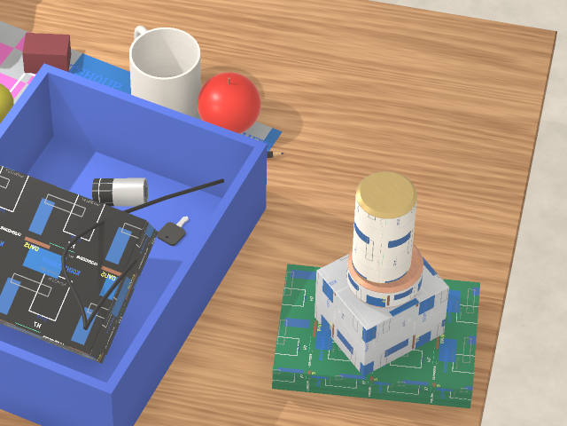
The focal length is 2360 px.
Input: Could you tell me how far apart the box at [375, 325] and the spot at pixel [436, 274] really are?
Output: 0.10 m
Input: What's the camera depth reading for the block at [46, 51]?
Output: 3.00 m
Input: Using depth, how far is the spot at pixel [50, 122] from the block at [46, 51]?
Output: 0.12 m
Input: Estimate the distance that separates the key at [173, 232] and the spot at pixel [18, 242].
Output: 0.22 m
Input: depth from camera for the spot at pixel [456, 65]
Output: 3.05 m
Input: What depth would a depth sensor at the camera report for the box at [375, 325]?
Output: 2.63 m
